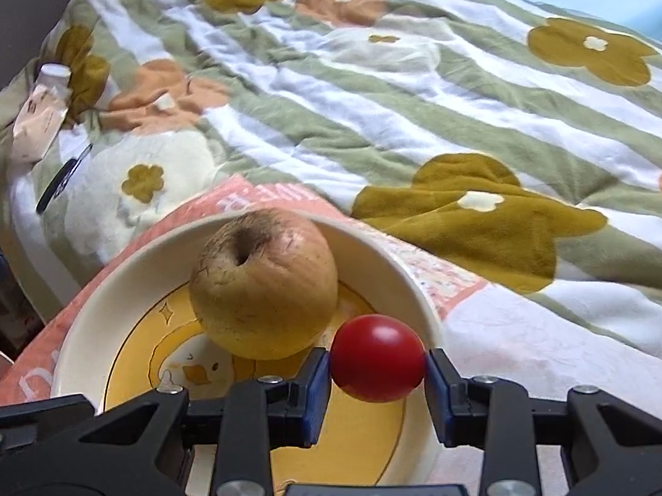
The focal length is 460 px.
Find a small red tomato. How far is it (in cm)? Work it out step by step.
Pixel: (378, 359)
Edges: (377, 314), (377, 403)
Span in pixels = 403 - 314 = 89 px
Physical span ≈ 2.8 cm
Distance from the camera = focal length · physical span / span in pixels = 460 · 2.8 / 89 = 14.5 cm
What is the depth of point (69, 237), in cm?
57.3
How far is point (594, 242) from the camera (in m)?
0.489
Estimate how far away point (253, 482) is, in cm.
6.1
